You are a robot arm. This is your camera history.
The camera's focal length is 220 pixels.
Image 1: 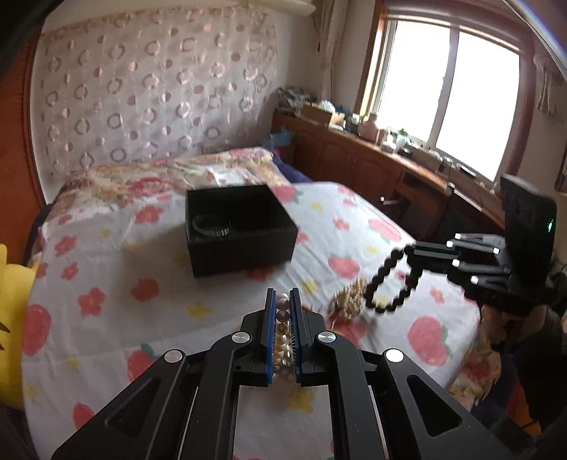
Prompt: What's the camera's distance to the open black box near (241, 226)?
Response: 0.32 metres

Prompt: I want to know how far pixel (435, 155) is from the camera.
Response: 1.22 metres

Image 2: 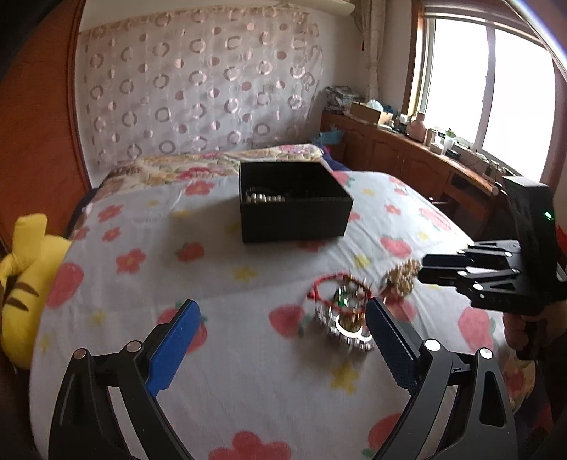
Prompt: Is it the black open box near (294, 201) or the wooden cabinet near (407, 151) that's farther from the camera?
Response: the wooden cabinet

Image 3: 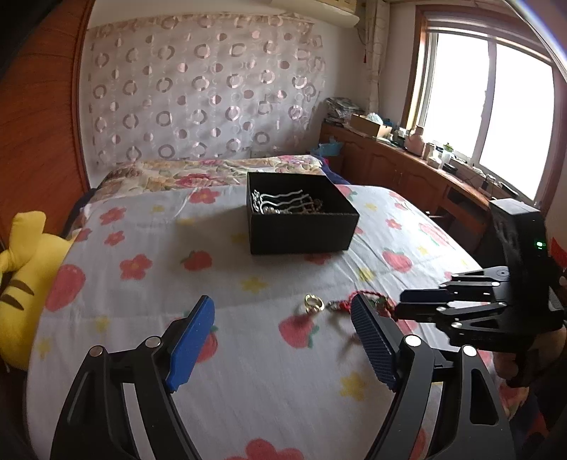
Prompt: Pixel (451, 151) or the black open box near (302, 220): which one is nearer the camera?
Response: the black open box near (302, 220)

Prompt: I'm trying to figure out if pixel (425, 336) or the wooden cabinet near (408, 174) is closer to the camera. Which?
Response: pixel (425, 336)

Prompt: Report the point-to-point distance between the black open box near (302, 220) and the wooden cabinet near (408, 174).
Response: 1.43 metres

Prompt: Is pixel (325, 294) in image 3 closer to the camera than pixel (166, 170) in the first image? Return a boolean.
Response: true

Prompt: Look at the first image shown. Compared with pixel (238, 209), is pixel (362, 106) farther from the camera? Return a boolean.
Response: true

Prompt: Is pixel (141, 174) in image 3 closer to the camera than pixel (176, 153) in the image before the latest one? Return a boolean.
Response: true

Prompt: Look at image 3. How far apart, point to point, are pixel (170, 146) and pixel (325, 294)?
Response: 2.02 metres

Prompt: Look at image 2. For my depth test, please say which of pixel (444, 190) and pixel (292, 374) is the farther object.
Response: pixel (444, 190)

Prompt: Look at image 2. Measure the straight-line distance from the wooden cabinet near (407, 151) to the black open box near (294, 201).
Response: 1.46 metres

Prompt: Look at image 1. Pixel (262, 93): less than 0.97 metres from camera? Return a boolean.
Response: false

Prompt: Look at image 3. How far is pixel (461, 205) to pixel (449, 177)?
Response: 0.20 metres

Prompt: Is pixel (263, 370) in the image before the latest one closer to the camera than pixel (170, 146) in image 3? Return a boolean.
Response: true

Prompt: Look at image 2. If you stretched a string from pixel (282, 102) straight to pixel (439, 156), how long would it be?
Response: 1.47 metres

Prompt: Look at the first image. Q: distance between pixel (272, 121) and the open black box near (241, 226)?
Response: 2.14 metres

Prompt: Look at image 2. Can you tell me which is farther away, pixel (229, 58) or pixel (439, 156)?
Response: pixel (229, 58)

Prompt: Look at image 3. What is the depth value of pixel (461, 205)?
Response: 0.99 metres

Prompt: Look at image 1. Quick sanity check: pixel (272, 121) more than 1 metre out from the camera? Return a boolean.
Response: true

